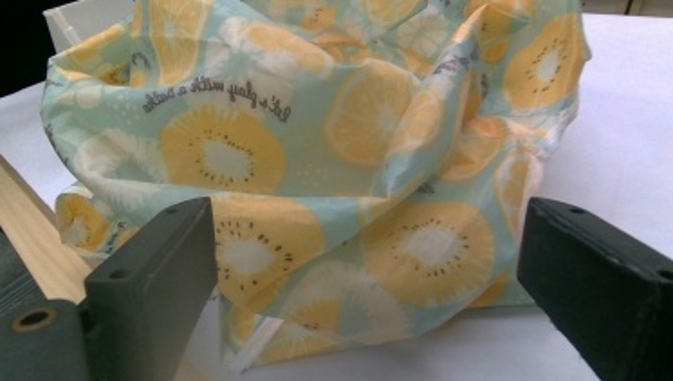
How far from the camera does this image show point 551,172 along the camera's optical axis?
0.805 feet

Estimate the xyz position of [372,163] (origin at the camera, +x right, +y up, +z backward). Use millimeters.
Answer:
(13, 10, -145)

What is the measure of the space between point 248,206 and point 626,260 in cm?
9.0

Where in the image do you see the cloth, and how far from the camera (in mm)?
[329,130], 139 mm

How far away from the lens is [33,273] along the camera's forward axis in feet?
0.88

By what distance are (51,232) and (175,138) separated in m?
0.24

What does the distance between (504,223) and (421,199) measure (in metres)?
0.04

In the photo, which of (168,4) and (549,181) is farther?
(549,181)

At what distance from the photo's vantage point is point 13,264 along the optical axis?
128.5 centimetres

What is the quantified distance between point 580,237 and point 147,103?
0.13 metres

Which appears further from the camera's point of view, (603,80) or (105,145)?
(603,80)

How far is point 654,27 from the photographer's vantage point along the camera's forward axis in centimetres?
35.9

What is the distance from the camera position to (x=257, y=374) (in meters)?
0.18

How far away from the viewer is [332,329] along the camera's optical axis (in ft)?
0.49

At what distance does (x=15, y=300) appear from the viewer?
1.16m

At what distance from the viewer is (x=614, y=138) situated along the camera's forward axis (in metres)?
0.26

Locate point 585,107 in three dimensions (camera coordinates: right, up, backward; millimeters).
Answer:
(182, 61, -288)

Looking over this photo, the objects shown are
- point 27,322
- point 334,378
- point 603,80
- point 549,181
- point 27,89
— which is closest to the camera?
point 27,322
